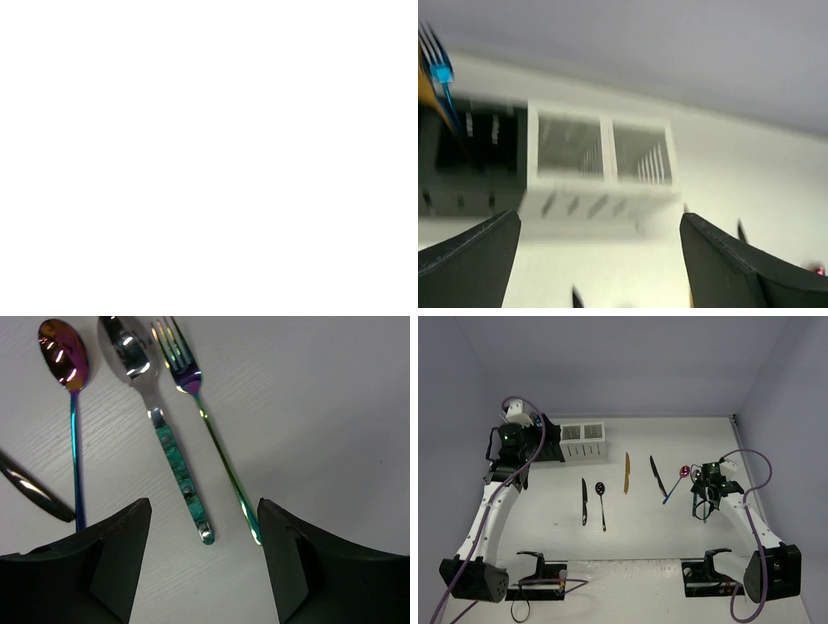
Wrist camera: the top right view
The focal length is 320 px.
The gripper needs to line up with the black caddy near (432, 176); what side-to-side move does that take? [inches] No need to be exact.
6 in to the left

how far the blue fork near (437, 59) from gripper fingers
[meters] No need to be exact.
~0.25 m

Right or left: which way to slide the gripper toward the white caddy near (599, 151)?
left

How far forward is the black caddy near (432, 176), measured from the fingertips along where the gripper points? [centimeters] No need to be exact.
~11 cm

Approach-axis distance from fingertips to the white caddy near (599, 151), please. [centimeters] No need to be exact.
~19 cm

